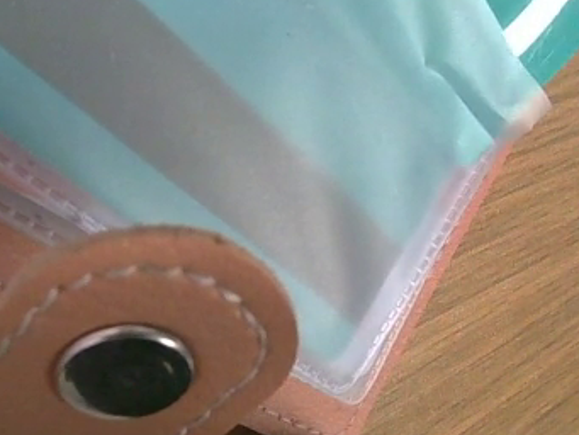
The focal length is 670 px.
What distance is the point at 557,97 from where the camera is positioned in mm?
116

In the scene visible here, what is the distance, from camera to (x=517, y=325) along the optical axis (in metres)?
0.12

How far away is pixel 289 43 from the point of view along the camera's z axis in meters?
0.08

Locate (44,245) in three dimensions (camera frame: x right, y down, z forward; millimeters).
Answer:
(-25, 3, 68)

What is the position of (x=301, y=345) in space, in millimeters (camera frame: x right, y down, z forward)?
(2, 16, 84)

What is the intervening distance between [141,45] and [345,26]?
0.03 m

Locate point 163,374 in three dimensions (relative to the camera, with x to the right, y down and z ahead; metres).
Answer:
(-0.011, 0.014, 0.060)

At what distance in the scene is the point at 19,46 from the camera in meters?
0.07

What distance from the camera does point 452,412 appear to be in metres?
0.12

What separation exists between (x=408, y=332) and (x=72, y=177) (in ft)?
0.17

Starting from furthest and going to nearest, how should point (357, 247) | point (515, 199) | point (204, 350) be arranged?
point (515, 199), point (357, 247), point (204, 350)

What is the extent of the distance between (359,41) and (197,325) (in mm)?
45

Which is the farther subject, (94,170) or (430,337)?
(430,337)

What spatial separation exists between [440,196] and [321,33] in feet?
0.10

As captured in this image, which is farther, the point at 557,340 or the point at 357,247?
the point at 557,340

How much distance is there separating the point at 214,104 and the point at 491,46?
4.3 cm

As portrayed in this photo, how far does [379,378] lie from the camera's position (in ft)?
0.31

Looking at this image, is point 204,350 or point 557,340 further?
point 557,340

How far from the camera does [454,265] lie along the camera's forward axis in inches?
4.29

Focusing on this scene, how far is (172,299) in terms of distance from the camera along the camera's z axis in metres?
0.06

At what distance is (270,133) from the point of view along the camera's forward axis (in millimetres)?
81

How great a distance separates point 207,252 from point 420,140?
0.05 meters

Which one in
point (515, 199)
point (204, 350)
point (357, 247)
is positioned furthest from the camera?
point (515, 199)
